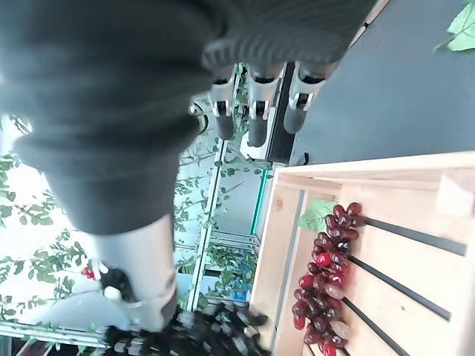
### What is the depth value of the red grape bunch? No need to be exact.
I'd say 373mm.

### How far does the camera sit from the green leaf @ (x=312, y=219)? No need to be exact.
That's 464mm.

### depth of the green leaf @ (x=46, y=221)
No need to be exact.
Approximately 1128mm.

